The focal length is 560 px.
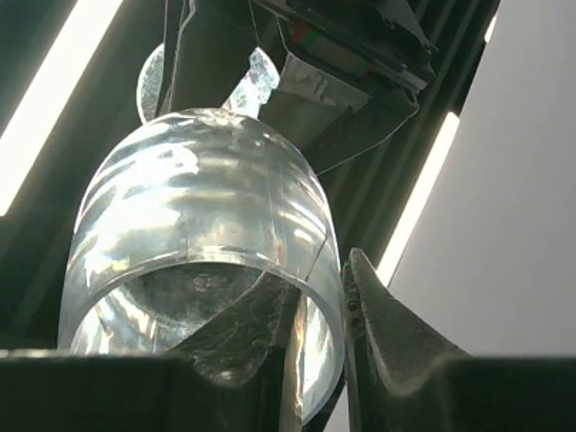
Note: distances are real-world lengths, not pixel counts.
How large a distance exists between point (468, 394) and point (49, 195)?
171.4cm

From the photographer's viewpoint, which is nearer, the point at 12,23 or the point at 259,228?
the point at 259,228

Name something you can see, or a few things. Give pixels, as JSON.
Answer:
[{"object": "wine glass", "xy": [202, 232]}]

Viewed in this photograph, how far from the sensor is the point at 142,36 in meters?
1.642

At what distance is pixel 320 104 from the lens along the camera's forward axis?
196mm

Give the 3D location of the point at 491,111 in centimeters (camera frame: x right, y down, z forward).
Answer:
(31.4, -16.1, 83.2)

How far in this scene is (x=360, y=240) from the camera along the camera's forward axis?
246.2cm

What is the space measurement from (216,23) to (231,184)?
69 millimetres

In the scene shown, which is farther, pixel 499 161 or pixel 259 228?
pixel 499 161

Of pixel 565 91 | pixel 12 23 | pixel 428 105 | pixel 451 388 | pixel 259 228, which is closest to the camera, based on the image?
pixel 451 388

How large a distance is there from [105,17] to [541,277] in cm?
133.7

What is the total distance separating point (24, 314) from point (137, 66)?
784 mm

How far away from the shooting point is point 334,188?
7.521ft

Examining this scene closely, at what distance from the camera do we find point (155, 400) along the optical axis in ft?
0.123

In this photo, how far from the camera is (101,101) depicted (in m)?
1.623

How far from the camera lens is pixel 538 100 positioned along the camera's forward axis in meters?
0.777

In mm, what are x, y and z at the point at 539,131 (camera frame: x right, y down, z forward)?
(357, -120, 759)

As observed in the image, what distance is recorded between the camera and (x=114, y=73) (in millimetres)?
1624
